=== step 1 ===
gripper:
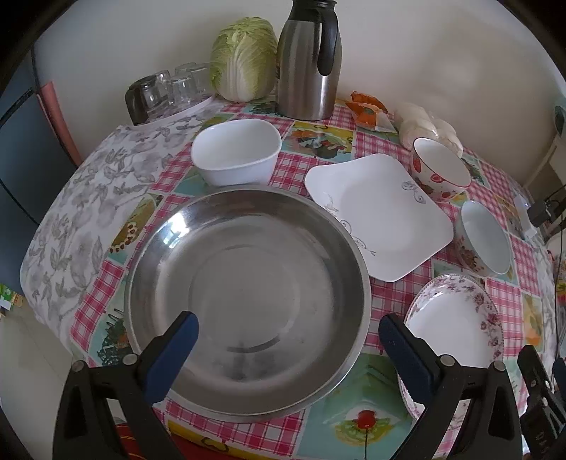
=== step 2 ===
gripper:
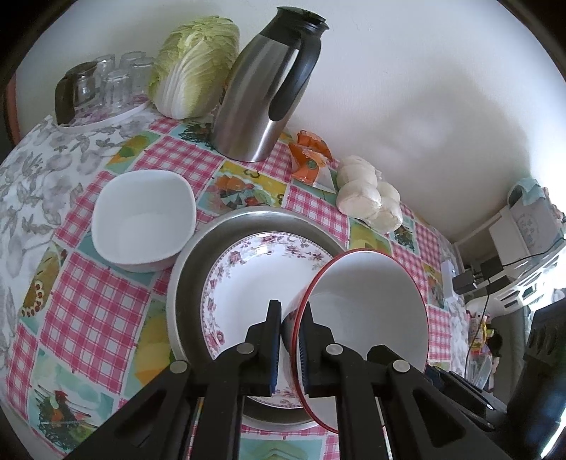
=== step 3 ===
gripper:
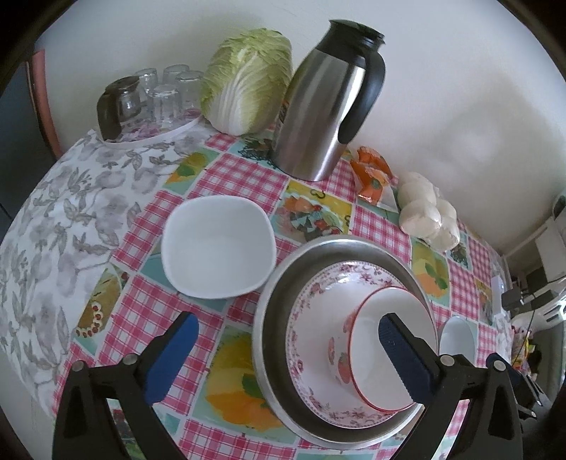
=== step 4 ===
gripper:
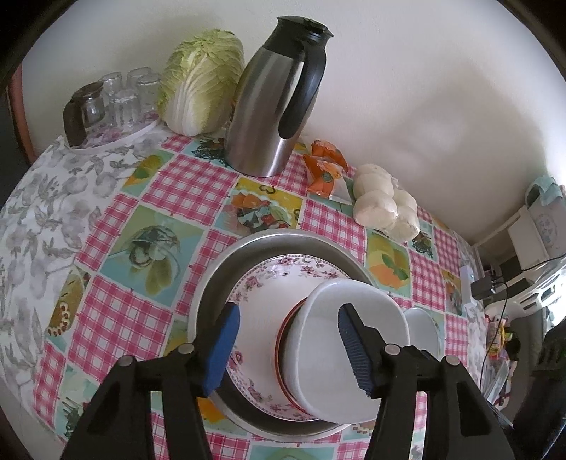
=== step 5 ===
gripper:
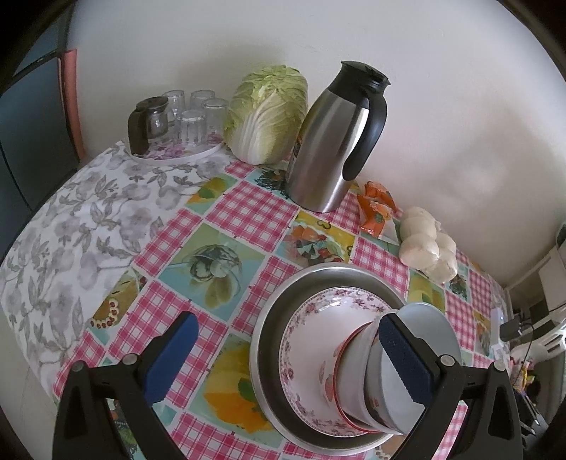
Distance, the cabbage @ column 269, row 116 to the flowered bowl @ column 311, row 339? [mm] Somewhere around 343 millimetres.
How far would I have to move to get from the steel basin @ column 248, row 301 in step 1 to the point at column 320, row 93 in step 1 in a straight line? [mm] It comes to 383 millimetres.
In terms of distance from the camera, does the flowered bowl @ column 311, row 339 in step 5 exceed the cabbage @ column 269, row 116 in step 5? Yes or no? No
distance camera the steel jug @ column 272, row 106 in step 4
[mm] It's roughly 257 millimetres from the lens.
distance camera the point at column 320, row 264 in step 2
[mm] That's 261 millimetres.
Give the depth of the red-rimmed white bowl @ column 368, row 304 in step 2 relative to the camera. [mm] Roughly 151 millimetres from the viewpoint.
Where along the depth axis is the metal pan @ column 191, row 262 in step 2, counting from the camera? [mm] The metal pan @ column 191, row 262 in step 2 sits about 176 millimetres away.
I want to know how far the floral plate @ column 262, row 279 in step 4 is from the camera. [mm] Close to 230 millimetres.
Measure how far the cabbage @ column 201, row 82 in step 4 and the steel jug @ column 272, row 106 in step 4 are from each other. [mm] 124 millimetres
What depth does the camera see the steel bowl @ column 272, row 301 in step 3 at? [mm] It's about 186 millimetres away.
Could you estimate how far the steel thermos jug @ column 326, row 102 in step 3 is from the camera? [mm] Maybe 246 millimetres.
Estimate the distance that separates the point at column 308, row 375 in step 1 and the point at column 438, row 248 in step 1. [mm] Roughly 203 millimetres in a straight line.
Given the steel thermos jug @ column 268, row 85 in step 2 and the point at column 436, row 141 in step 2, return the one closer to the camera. Going with the steel thermos jug @ column 268, row 85 in step 2.
